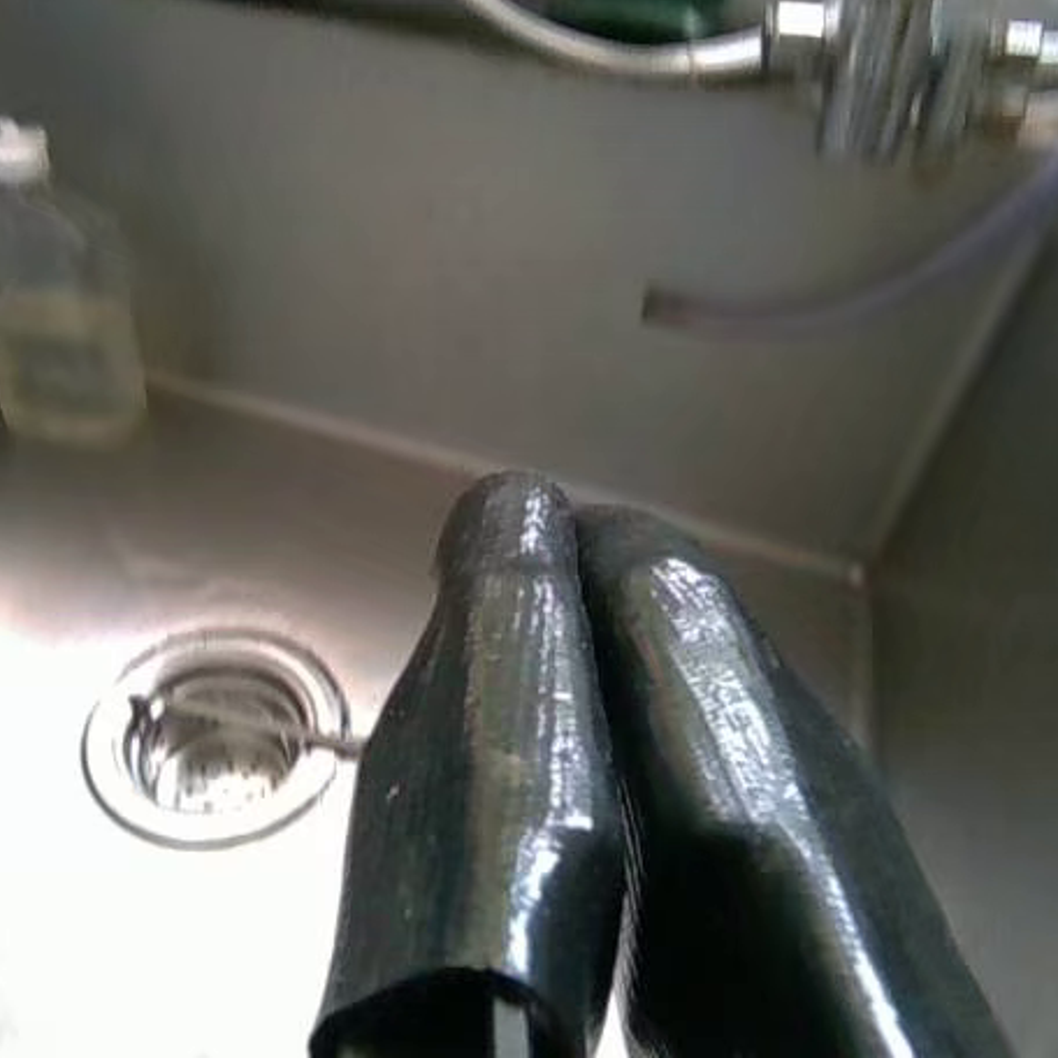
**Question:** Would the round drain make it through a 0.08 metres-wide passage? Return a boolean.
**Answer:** false

